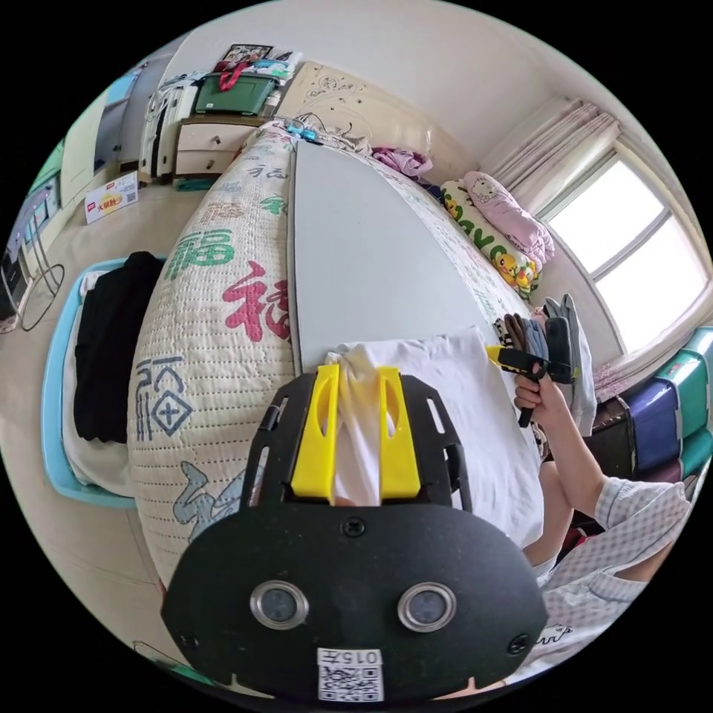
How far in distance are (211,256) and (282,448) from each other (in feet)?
0.89

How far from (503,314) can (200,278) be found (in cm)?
85.5

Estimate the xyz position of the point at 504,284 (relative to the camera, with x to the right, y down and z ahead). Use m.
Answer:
(0.868, -0.469, 1.007)

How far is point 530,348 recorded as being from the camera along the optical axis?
49.0 centimetres

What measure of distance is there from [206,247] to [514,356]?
0.48 m

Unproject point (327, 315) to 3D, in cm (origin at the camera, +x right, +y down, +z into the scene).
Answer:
(-3.6, -5.6, 23.4)

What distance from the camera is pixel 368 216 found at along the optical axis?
0.44 metres

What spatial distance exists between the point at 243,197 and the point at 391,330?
0.40 m

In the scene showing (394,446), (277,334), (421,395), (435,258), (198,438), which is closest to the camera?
(394,446)

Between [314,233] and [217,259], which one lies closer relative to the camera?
[217,259]

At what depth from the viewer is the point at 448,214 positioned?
4.014 ft

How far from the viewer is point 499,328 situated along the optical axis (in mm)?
526

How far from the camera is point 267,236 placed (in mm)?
273

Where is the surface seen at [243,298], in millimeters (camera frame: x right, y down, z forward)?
(-129, -74, 207)

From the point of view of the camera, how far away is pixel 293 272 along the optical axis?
0.25 meters

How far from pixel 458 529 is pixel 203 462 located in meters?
0.17

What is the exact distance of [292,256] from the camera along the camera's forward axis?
261 millimetres

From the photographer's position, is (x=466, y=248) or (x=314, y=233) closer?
(x=314, y=233)

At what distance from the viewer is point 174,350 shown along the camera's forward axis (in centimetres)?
15.1

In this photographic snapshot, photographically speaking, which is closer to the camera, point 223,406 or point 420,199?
point 223,406

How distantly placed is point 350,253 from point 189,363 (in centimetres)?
28.4

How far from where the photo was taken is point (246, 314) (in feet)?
0.66

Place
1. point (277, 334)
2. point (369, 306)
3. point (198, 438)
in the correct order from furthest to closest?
1. point (369, 306)
2. point (277, 334)
3. point (198, 438)
